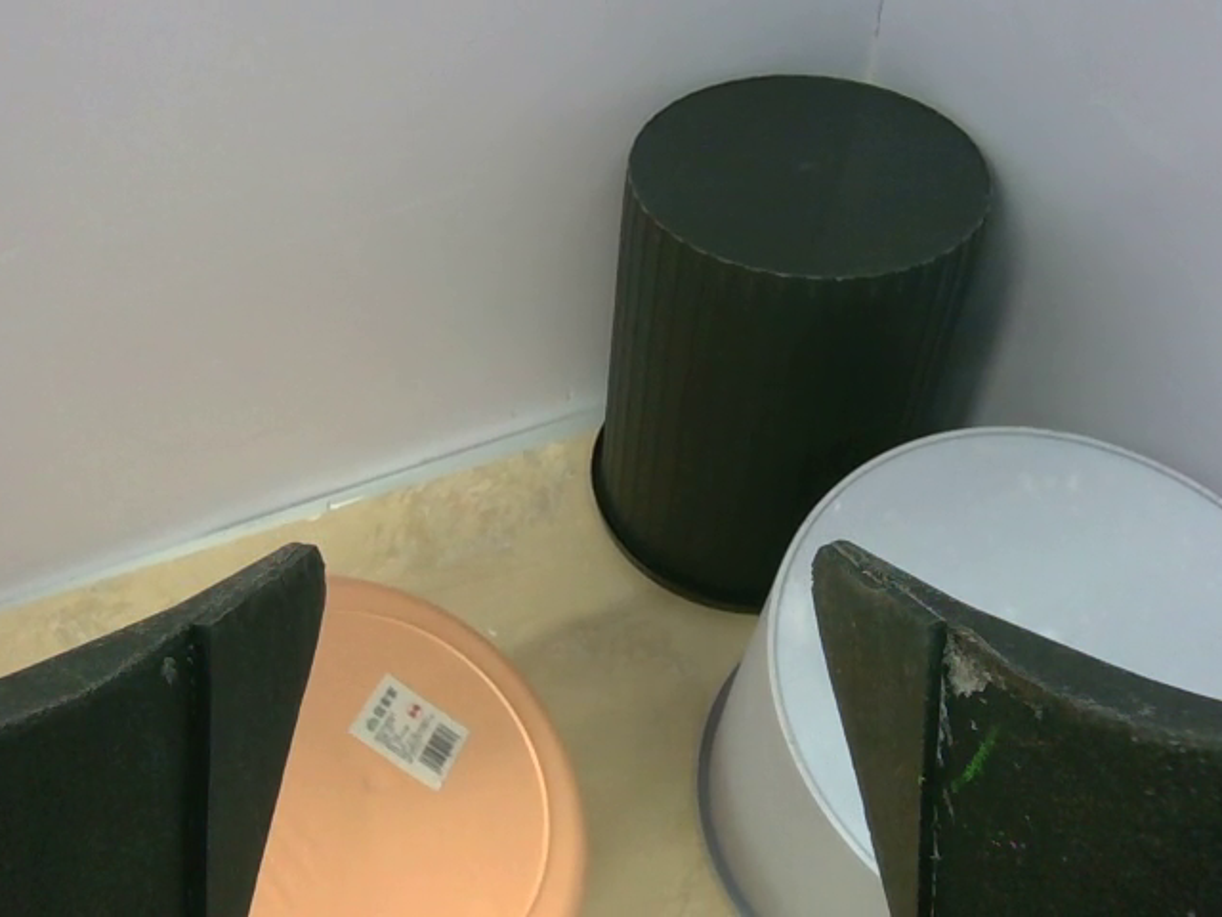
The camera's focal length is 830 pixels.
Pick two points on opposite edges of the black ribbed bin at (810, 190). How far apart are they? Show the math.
Physical span ≈ 33.5 cm
Opposite edges: (700, 599), (836, 80)
Span in the image = √((836 - 700)² + (599 - 80)²) = 537 px
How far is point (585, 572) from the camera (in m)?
0.618
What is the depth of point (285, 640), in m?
0.128
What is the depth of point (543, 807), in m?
0.332
